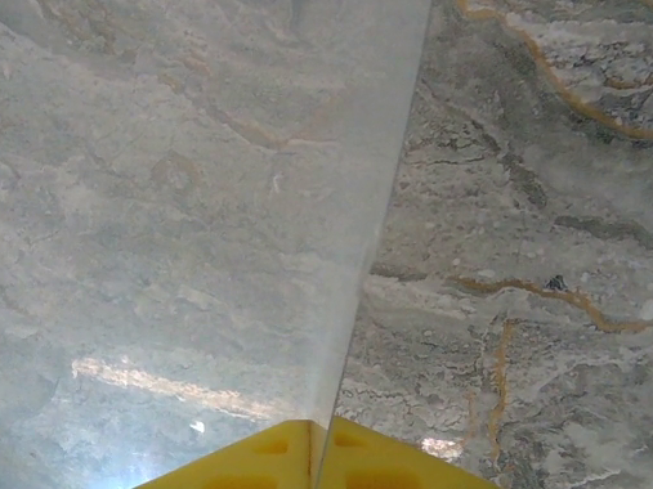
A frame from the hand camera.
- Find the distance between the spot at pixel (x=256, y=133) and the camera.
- about 13.0 cm
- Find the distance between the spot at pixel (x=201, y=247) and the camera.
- about 14.3 cm
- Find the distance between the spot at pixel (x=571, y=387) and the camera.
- about 12.8 cm
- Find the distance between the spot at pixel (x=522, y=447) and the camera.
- about 13.5 cm
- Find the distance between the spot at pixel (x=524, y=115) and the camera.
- about 11.4 cm
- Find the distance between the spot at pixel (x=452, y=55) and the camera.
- about 11.5 cm
